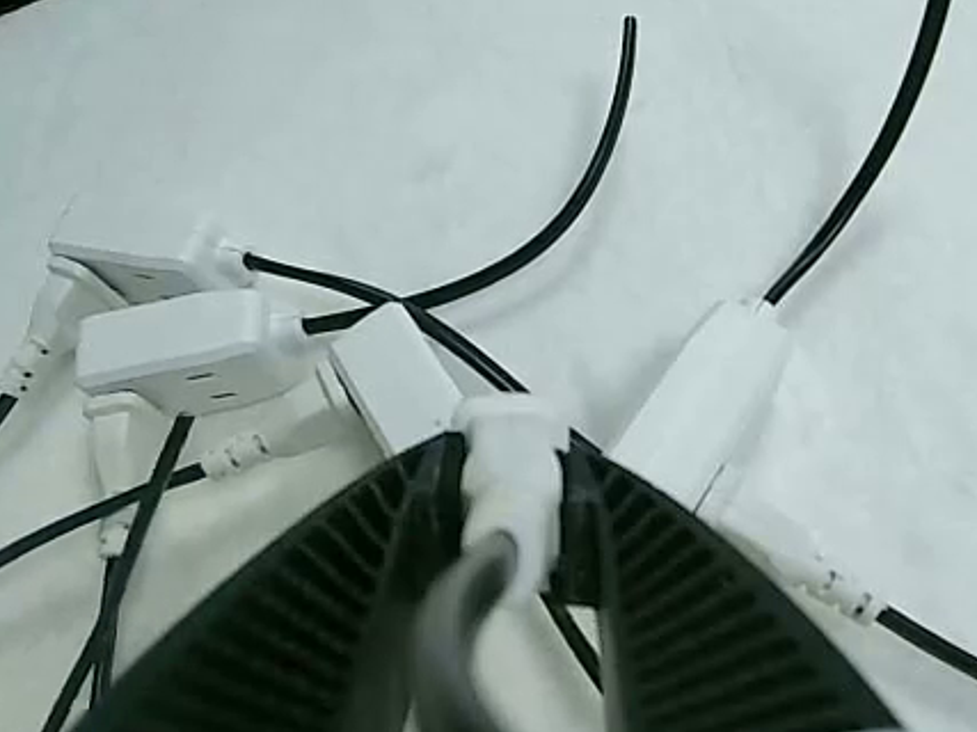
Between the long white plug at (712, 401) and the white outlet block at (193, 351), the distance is 0.120 m.
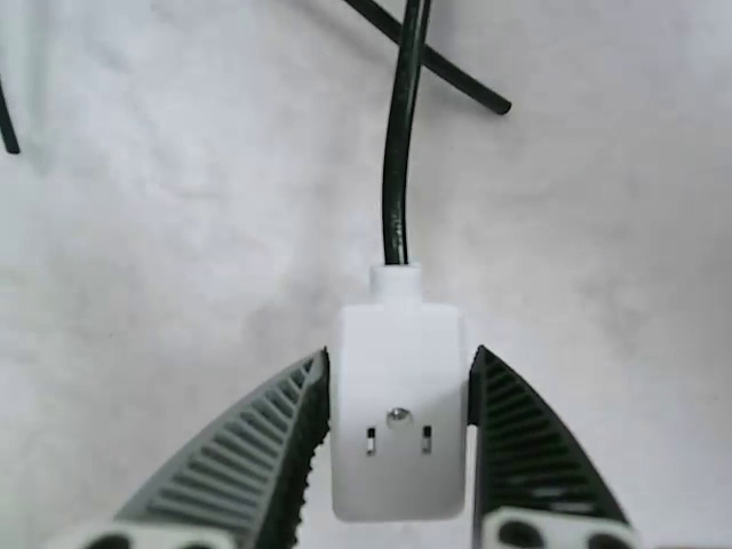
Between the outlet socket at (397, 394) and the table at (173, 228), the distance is 0.079 m.
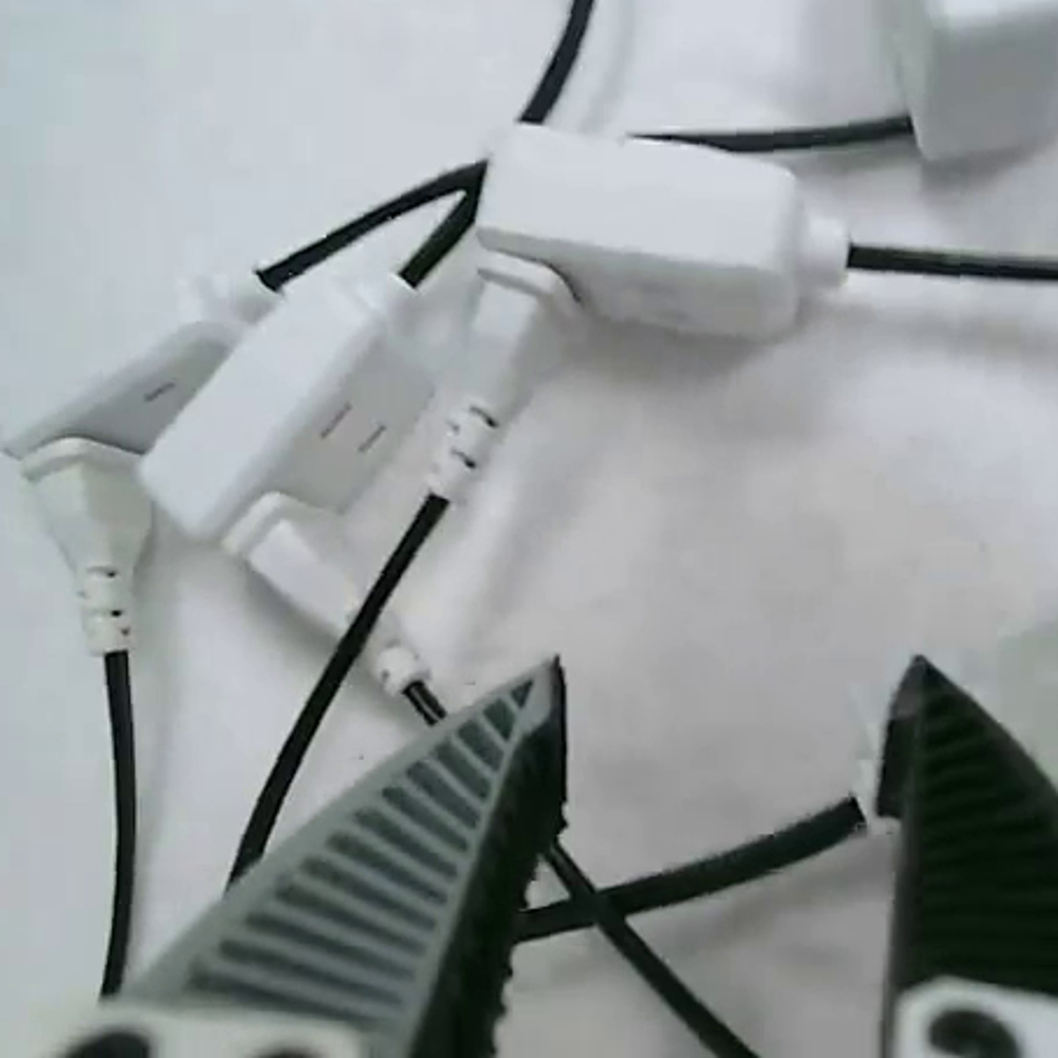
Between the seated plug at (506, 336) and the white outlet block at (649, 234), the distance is 0.026 m.
